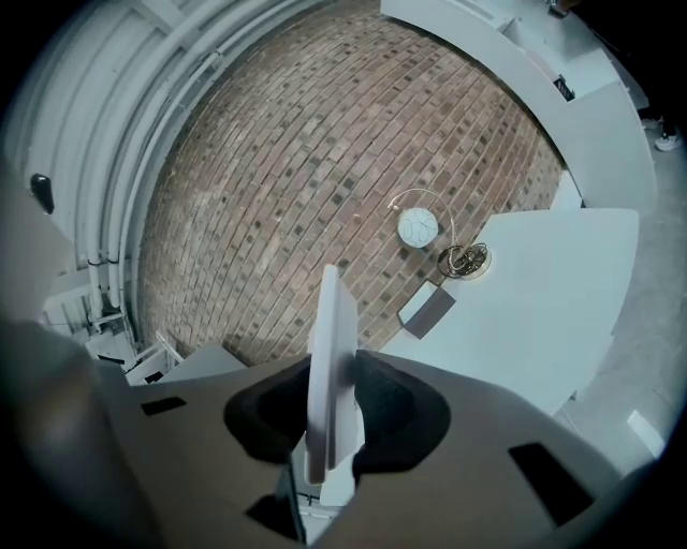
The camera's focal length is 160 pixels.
The distance between the camera and pixel (418, 297) comes out to 641mm.
The distance between the lens and pixel (432, 260) is 640mm.
The range from the camera to pixel (291, 141) is 577mm.
Pixel (213, 367) is at a depth of 630mm.
Looking through the camera, pixel (483, 184) is about 541mm away.
The camera is separated from pixel (462, 214) by 586mm.
Pixel (486, 225) appears at a camera distance of 566mm.
